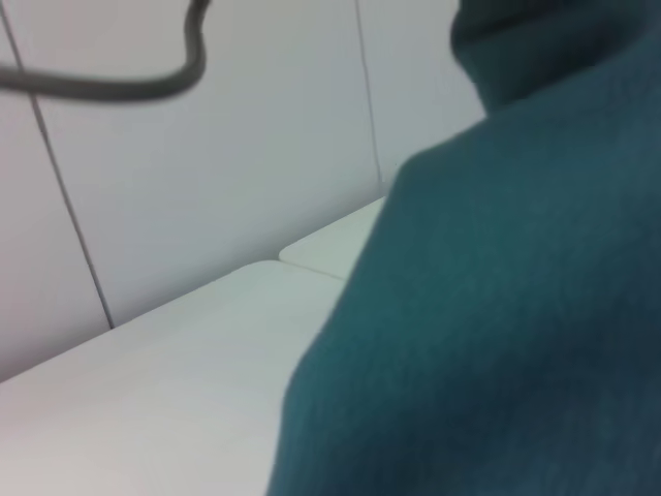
sensor-to-spot at (93, 57) distance	56.3 centimeters
the white table at (156, 404) z-depth	46.1 centimeters
depth reading for the spot at (1, 472)	41.9 centimeters
the spot at (73, 121) depth	56.5 centimeters
the spot at (172, 67) z distance from camera	61.2 centimeters
more remote of the spot at (368, 114) and the spot at (242, 128)	the spot at (368, 114)
